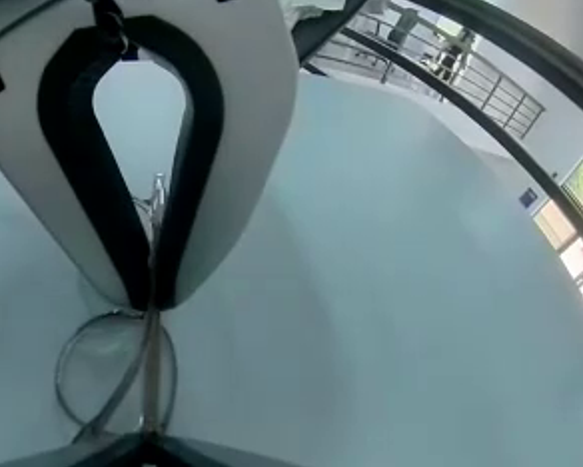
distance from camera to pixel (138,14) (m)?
0.074m
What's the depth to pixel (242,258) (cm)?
18.4cm
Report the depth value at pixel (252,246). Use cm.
19.3cm
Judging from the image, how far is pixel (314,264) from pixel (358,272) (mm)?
34mm
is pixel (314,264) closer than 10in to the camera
yes
